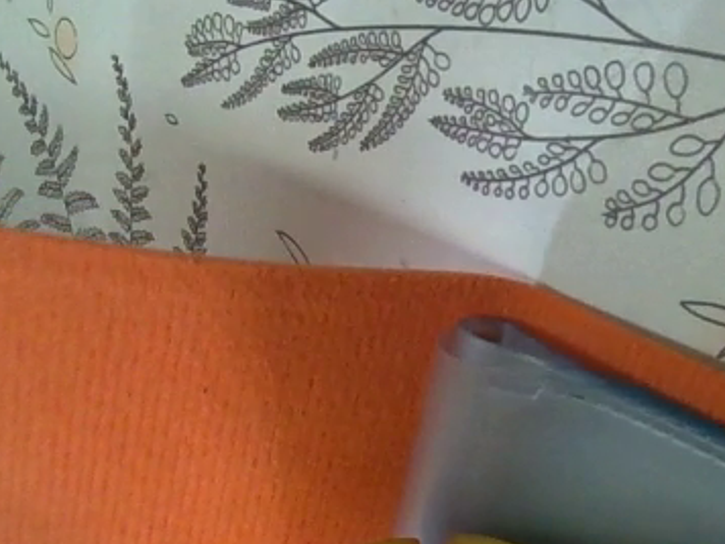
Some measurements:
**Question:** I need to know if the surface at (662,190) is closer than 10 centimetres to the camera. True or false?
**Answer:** true

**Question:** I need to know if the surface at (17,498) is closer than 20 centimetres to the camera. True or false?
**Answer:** true

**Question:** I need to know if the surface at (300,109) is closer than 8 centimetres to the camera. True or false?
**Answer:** false

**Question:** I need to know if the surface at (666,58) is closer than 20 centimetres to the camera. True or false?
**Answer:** true

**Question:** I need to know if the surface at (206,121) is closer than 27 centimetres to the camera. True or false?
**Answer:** true

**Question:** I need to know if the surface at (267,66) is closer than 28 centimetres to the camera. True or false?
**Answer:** true

